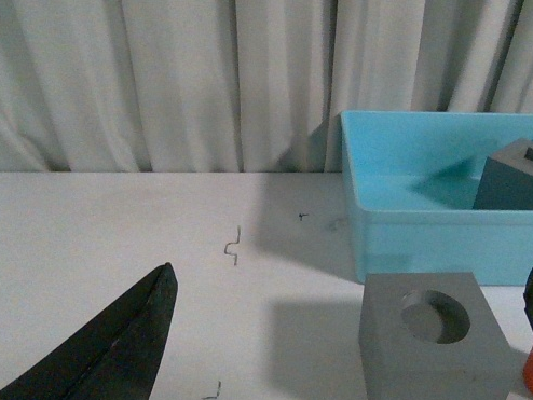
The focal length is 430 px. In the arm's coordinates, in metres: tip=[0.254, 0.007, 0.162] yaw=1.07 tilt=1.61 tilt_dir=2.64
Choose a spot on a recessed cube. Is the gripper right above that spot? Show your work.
Recessed cube: pixel (440, 371)
Spot straight below the gripper: below the image
Gap right in the image ≈ 0.087 m
Gap up in the image ≈ 0.108 m
Image right, in the arm's axes = (cos(yaw), sin(yaw)) = (cos(1.07), sin(1.07)) = (0.480, 0.877)
Image up, in the arm's axes = (-sin(yaw), cos(yaw)) = (-0.877, 0.480)
Move = gap right * image right + gap up * image up = 0.087 * (0.480, 0.877) + 0.108 * (-0.877, 0.480) = (-0.053, 0.128) m
Target = tip + move = (0.254, 0.007) + (-0.053, 0.128) = (0.201, 0.135) m
Distance to move = sqrt((-0.053)^2 + 0.128^2) = 0.139 m
Lined up (within 0.02 m)? 0.139 >= 0.02, so no
